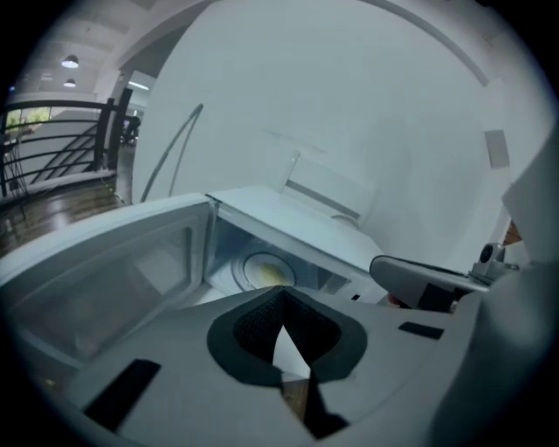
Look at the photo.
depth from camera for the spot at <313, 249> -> 19.9 centimeters or so.
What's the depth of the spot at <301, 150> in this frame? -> The depth is 46.2 centimeters.
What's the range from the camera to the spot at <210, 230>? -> About 23.3 centimeters.
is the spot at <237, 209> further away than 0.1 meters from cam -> Yes
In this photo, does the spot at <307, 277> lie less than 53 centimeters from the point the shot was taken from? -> Yes
